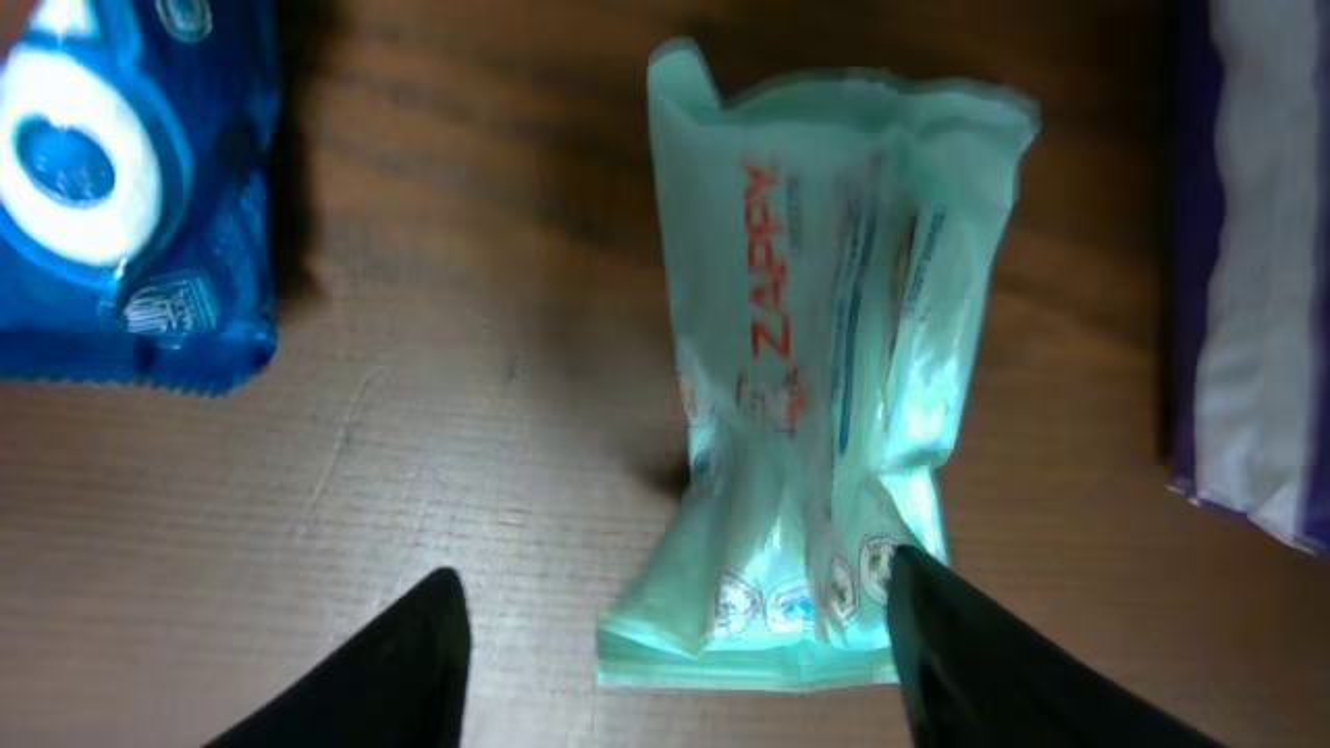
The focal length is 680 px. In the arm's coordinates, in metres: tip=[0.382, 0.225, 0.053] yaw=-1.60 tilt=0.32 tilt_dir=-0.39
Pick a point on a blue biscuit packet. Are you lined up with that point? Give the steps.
Blue biscuit packet: at (140, 79)
Spot straight below the gripper: (628, 487)
Gap right in the picture ≈ -0.069 m
Gap up in the picture ≈ 0.074 m
Picture right, in the arm's axes = (cos(yaw), sin(yaw)) = (cos(-1.60), sin(-1.60)) = (-0.029, -1.000)
Picture up, in the arm's axes = (-sin(yaw), cos(yaw)) = (1.000, -0.029)
Move = gap right × picture right + gap up × picture up = -0.069 × (-0.029, -1.000) + 0.074 × (1.000, -0.029) = (0.076, 0.067) m
Target = tip + move = (0.382, 0.225) + (0.076, 0.067) = (0.458, 0.292) m
Distance to move = √(0.076² + 0.067²) = 0.101 m
Lined up (within 0.02 m)? 0.101 ≥ 0.02, so no
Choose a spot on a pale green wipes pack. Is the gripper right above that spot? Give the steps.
Pale green wipes pack: at (838, 179)
Spot straight below the gripper: (628, 487)
Gap right in the picture ≈ 0.028 m
Gap up in the picture ≈ 0.063 m
Picture right, in the arm's axes = (cos(yaw), sin(yaw)) = (cos(-1.60), sin(-1.60)) = (-0.029, -1.000)
Picture up, in the arm's axes = (-sin(yaw), cos(yaw)) = (1.000, -0.029)
Move = gap right × picture right + gap up × picture up = 0.028 × (-0.029, -1.000) + 0.063 × (1.000, -0.029) = (0.062, -0.030) m
Target = tip + move = (0.382, 0.225) + (0.062, -0.030) = (0.444, 0.195) m
Distance to move = √(0.062² + (-0.030)²) = 0.069 m
Lined up (within 0.02 m)? 0.069 ≥ 0.02, so no
